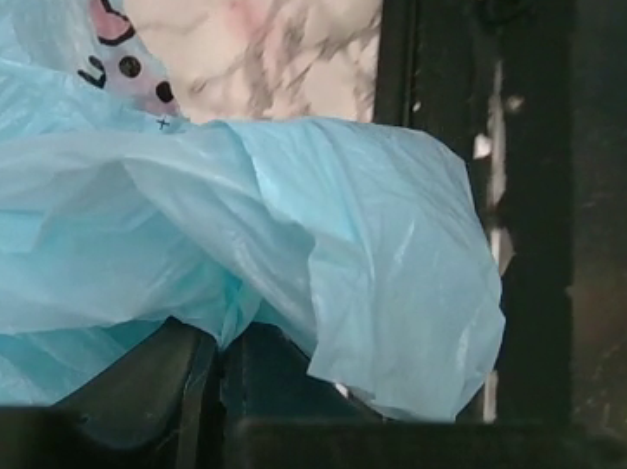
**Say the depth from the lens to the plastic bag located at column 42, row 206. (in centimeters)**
That's 12.4 centimeters.

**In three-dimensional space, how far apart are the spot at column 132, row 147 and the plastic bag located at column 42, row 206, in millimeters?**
roughly 25 millimeters

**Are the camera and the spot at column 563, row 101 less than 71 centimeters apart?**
Yep.

